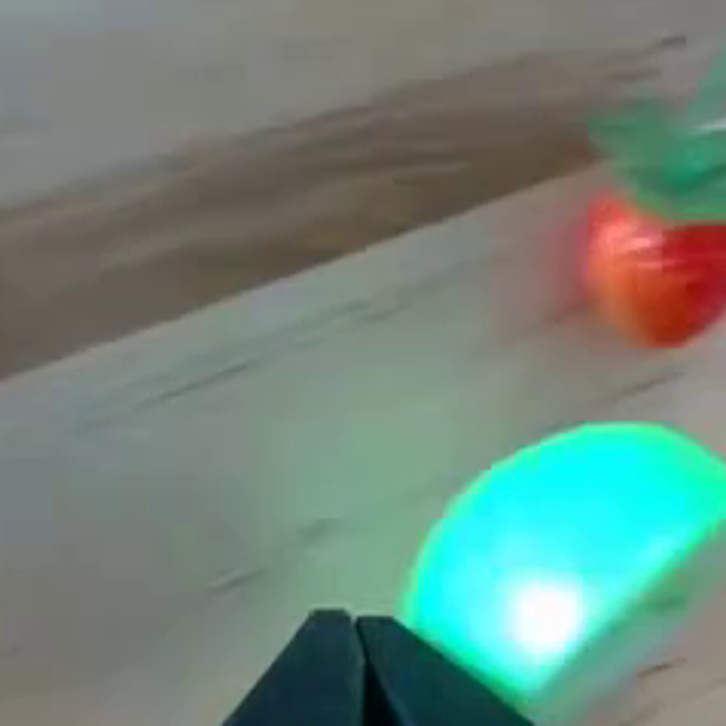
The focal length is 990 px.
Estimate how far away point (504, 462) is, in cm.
13.1
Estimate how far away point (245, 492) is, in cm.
11.6
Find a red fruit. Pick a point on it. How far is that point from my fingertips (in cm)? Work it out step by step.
Where the fingertips would meet: pixel (344, 662), depth ~ 11.0 cm
Red fruit: pixel (669, 269), depth ~ 11.7 cm
Forward = object depth - fingertip depth = 11.7 - 11.0 = 0.7 cm
Right of the fingertips ~ 4.0 cm
Down from the fingertips ~ -4.5 cm
Distance = sqrt(forward**2 + right**2 + down**2) = sqrt(0.7**2 + 4.0**2 + (-4.5)**2) = 6.1 cm
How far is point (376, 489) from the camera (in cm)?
12.3
